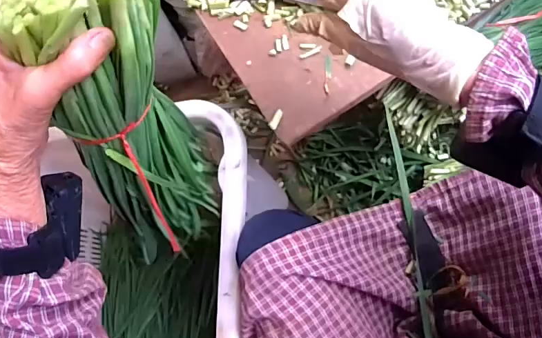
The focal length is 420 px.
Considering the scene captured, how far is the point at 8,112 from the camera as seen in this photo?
0.211m

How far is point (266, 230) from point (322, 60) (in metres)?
0.203

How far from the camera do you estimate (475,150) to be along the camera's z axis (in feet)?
0.969

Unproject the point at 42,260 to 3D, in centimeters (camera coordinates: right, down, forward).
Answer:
(-15.4, 6.5, 25.3)

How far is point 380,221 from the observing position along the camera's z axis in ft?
1.578

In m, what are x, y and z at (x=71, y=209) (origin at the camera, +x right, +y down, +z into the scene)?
(-0.156, 0.034, 0.306)

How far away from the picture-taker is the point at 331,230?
1.485 ft

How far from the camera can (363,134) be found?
75.2 centimetres

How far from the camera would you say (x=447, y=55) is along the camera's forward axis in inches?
10.11

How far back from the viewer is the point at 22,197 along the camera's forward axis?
0.790ft

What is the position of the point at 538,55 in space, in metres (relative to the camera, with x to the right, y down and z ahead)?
(0.443, -0.173, 0.573)

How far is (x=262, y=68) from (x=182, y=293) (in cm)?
49.6

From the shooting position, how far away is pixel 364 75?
458mm

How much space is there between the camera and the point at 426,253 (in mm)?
473
